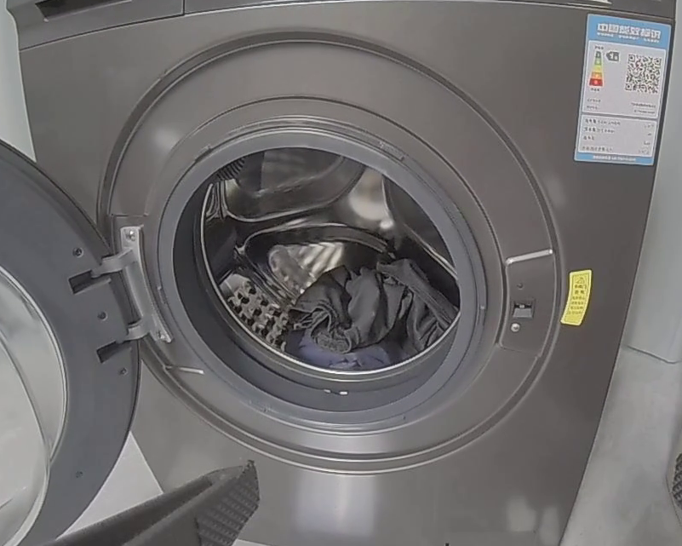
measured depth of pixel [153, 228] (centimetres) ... 43.9
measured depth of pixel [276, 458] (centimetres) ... 53.0
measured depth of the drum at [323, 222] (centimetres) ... 71.3
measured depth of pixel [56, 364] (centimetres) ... 40.7
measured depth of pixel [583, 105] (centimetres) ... 27.5
